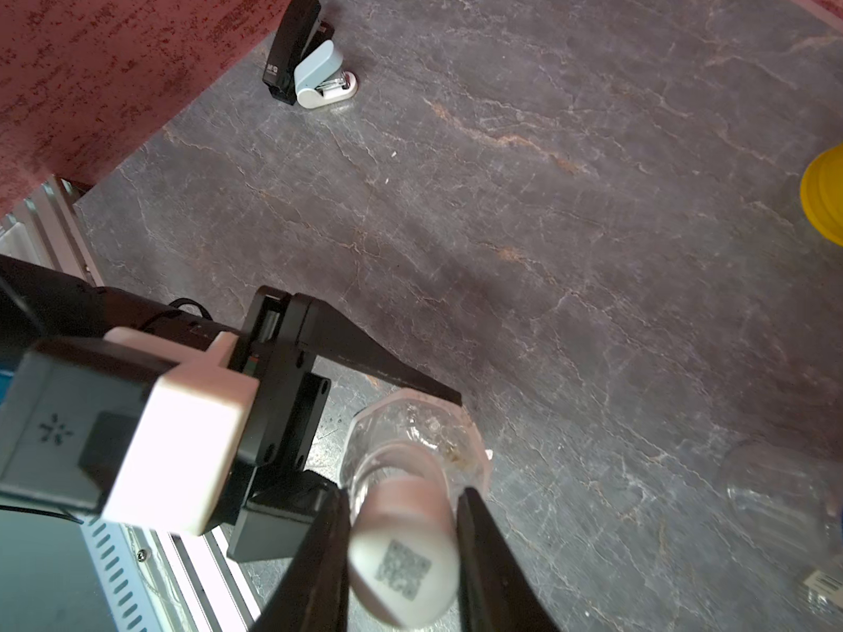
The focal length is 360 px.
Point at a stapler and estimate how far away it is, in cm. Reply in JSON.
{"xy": [307, 80], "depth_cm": 37.4}
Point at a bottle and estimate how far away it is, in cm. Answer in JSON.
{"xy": [805, 499], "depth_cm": 26.0}
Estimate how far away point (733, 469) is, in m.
0.271
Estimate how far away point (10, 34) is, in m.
0.347
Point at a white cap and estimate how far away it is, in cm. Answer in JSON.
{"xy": [402, 549], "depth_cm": 8.1}
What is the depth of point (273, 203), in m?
0.390
